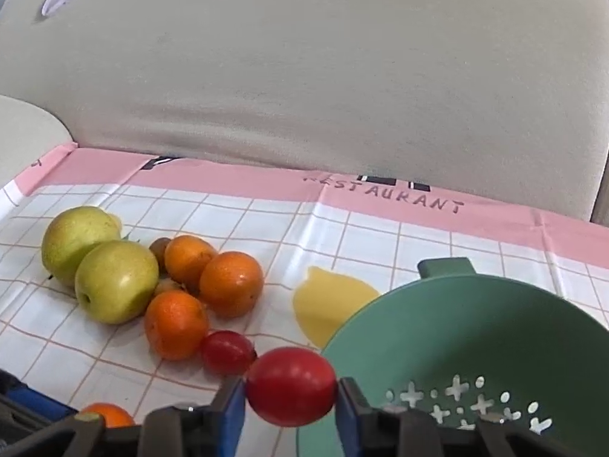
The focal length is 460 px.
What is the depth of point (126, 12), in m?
0.52
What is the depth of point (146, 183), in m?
0.49
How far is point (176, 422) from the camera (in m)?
0.09
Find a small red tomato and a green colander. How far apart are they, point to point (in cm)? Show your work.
Small red tomato: pixel (291, 385), depth ≈ 14.1 cm
Green colander: pixel (456, 344), depth ≈ 27.1 cm
Offset across the image ≈ 10.4 cm
Depth offset = 27.1 - 14.1 = 13.0 cm
Total distance = sqrt(offset across the image^2 + depth offset^2) = sqrt(10.4^2 + 13.0^2) = 16.6 cm
